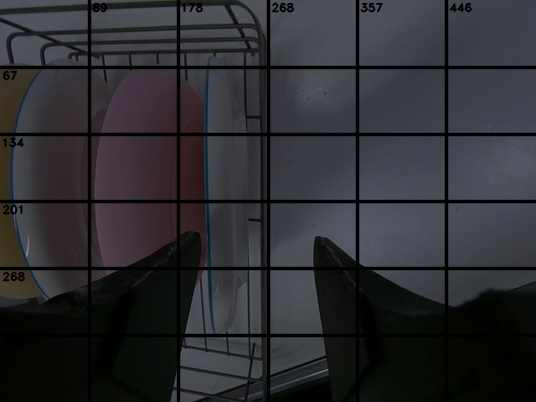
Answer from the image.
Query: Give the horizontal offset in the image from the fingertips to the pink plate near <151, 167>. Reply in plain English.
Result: I need to move sideways to line up with the pink plate near <151, 167>, and the move is 6.1 cm left.
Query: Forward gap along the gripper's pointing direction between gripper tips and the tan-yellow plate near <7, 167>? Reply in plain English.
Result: The forward offset of the tan-yellow plate near <7, 167> from the gripper's fingertips along the approach axis is 6.3 cm.
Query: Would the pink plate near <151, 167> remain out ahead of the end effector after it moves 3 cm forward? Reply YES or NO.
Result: YES
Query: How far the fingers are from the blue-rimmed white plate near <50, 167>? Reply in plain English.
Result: The blue-rimmed white plate near <50, 167> is located 13.9 cm from the end effector's fingertips.
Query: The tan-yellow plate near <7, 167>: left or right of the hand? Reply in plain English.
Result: Relative to the gripper, the tan-yellow plate near <7, 167> is on the left.
